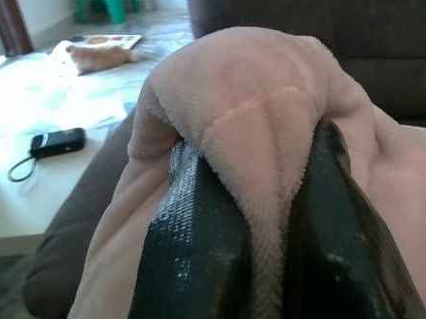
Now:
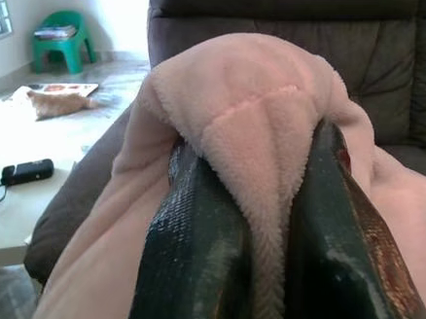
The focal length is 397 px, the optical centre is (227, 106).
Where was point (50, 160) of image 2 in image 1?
[81, 130]
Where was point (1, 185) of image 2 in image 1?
[30, 158]
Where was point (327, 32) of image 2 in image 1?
out of view
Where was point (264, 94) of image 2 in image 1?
moved
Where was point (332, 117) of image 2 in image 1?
on the gripper
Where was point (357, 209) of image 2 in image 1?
on the gripper
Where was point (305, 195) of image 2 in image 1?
on the gripper
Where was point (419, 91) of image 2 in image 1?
out of view
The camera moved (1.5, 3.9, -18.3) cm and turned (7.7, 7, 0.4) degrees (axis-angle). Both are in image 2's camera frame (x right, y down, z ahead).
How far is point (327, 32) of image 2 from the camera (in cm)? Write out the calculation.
In image 1: out of view, so can't triangulate
Depth by eye ≈ 102.0 cm
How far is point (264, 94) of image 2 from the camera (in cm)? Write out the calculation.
In image 1: it moved, so can't triangulate
Depth by eye ≈ 7.0 cm
